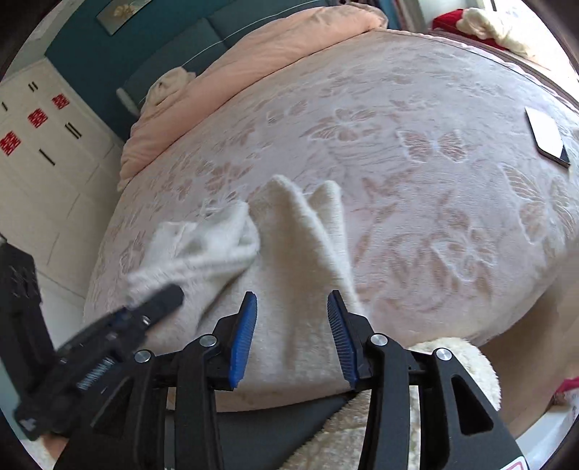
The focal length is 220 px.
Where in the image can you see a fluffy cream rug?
(481, 372)

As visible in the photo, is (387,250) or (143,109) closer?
(387,250)

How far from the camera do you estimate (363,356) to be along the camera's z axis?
7.1cm

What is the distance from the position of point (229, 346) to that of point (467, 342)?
0.647ft

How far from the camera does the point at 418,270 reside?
0.603ft

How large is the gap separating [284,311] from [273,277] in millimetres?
37

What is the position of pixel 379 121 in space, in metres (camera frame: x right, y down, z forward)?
(0.151, -0.209, 0.322)

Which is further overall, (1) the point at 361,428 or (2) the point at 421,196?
(2) the point at 421,196

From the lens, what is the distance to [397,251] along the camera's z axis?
203mm

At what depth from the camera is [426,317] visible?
0.165 metres

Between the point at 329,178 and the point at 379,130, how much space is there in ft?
0.424

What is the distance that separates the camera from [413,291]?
0.587ft

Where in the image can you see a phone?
(546, 137)

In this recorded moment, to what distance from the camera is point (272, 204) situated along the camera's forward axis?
26.8cm

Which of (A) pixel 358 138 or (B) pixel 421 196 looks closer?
(B) pixel 421 196

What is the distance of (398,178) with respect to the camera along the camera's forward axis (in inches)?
9.66

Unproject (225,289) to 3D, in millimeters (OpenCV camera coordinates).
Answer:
(-68, 49, 228)

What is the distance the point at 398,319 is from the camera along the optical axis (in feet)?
0.579

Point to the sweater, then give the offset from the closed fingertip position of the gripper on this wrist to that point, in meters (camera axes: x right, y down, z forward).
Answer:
(300, 260), offset (0.008, -0.021, 0.074)

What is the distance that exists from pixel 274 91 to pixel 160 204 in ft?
1.688
